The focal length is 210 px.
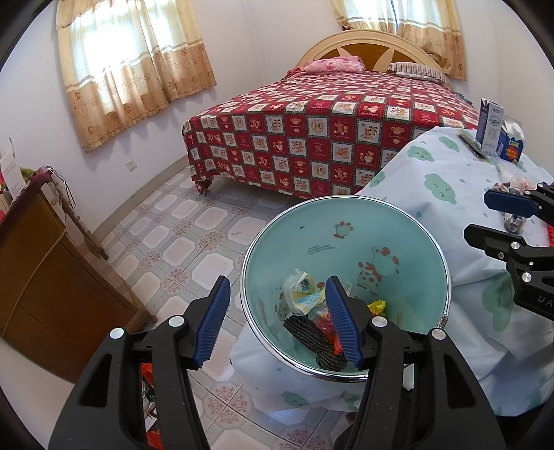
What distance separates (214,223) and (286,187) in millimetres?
507

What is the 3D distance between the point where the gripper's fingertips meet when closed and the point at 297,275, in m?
0.19

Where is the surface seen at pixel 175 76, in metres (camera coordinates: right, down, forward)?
(-0.978, -1.447, 1.493)

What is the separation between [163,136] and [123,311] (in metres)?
1.68

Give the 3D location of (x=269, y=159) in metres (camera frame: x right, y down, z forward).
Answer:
(-0.036, -0.321, 0.975)

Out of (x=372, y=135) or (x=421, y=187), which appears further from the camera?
(x=372, y=135)

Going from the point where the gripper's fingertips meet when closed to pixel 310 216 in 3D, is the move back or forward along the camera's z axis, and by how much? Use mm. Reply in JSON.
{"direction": "forward", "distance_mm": 159}

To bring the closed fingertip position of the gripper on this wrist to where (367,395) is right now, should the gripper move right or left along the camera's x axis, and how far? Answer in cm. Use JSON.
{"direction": "right", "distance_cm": 2.5}

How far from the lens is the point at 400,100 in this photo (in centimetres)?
59.1

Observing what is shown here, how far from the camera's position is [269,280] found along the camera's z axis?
27.2 centimetres

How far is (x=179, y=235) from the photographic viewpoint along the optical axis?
4.084 ft

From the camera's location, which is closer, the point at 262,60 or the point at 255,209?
the point at 255,209

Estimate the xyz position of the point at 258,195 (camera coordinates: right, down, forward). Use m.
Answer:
(-0.125, -0.212, 1.374)

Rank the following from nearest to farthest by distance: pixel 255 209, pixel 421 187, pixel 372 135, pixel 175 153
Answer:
pixel 421 187 → pixel 372 135 → pixel 255 209 → pixel 175 153

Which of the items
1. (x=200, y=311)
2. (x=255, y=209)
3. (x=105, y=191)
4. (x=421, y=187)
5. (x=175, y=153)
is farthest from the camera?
(x=175, y=153)

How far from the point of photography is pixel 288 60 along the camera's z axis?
7.184ft

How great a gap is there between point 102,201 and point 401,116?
2088mm

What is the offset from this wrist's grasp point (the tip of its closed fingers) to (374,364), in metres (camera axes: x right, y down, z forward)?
(0.033, 0.012, -0.074)

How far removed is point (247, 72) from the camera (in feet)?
7.38

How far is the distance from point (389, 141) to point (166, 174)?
196.9cm

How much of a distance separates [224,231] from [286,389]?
982 millimetres

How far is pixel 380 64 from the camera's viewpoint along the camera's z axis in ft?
5.50

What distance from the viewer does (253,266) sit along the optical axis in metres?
0.23

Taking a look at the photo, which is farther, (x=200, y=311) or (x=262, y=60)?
(x=262, y=60)

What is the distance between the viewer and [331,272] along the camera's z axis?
35.2 cm

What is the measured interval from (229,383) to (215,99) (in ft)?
8.37

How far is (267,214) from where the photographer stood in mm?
1224
